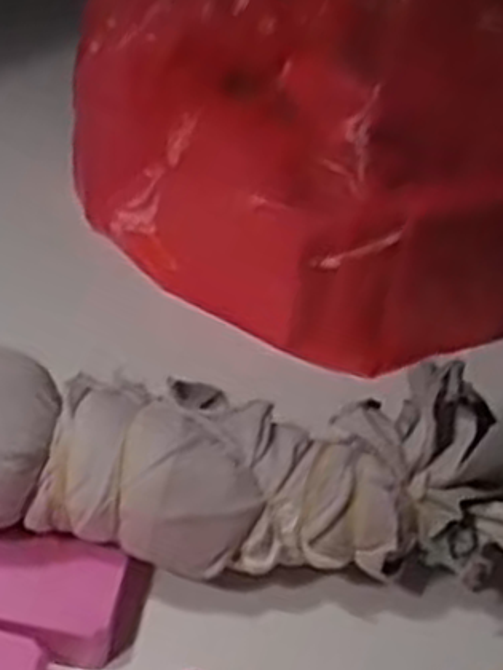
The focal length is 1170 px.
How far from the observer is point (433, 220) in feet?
1.58

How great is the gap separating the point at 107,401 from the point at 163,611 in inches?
3.18

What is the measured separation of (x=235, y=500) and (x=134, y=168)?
0.23m

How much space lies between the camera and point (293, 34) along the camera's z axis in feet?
1.73

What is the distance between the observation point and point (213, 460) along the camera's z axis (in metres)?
0.39

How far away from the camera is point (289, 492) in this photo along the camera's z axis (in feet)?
1.30

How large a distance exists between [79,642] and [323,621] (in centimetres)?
9.0

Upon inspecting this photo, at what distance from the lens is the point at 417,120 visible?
48.5cm

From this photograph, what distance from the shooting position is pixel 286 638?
1.371 feet

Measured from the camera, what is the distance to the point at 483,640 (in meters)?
0.42

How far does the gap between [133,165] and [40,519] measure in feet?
0.74

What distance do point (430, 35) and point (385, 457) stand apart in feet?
0.67

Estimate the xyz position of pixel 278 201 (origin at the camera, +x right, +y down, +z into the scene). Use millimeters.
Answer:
(11, -57, 502)

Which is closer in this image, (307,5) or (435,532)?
(435,532)

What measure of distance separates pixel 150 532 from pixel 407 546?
8.8 centimetres

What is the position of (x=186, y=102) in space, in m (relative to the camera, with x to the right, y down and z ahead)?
(-0.030, -0.106, 0.536)

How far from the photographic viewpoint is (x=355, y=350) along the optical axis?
519mm

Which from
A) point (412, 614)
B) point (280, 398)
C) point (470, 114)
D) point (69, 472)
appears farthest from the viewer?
point (280, 398)

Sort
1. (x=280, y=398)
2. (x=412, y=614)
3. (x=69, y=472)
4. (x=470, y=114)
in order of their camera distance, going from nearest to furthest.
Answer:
(x=69, y=472) → (x=412, y=614) → (x=470, y=114) → (x=280, y=398)

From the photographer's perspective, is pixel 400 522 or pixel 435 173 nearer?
pixel 400 522

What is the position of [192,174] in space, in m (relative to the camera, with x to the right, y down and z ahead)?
(-0.027, -0.072, 0.527)

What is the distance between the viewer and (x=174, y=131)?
544 millimetres
